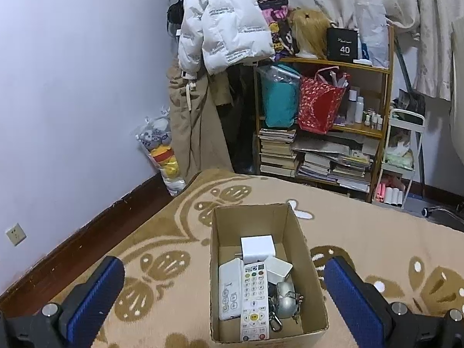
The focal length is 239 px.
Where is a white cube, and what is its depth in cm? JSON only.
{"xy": [257, 249], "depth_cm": 43.5}
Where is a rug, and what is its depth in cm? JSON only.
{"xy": [362, 230], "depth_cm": 49.0}
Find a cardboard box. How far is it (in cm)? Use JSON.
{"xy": [268, 346], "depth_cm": 24.2}
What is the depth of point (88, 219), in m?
1.16
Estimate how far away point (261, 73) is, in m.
1.04
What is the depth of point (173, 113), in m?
1.22
